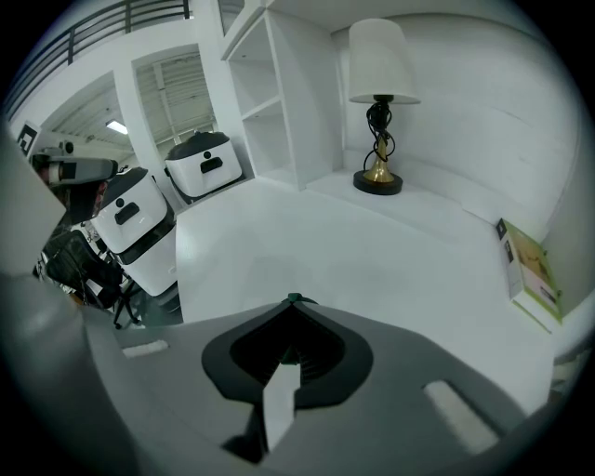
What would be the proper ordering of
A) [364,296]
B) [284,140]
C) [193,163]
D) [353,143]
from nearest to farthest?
[364,296]
[353,143]
[284,140]
[193,163]

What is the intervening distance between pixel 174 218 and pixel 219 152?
1.862 ft

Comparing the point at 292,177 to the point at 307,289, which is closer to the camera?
the point at 307,289

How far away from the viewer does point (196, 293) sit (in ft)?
0.602

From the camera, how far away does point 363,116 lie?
1.098ft

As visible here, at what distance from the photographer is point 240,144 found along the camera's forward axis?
42.80 inches

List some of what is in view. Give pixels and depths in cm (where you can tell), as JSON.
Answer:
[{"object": "book", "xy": [528, 271]}, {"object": "desk", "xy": [372, 250], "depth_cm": 19.9}, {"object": "lamp", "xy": [379, 101]}]

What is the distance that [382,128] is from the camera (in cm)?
23.7

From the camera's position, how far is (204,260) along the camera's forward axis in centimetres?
23.7

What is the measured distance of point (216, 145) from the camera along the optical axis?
2.733 ft

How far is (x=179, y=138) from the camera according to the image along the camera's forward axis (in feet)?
11.798

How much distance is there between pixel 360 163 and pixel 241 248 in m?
0.453

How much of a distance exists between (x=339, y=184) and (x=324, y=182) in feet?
0.152

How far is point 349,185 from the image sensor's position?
36.0 cm

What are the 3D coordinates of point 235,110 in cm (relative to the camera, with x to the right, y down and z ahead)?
(-46.8, -98.8, 85.1)

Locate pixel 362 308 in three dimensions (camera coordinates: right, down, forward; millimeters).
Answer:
(77, 85, 141)

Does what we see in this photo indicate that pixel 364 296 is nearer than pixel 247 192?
Yes

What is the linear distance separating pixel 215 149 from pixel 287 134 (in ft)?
2.773
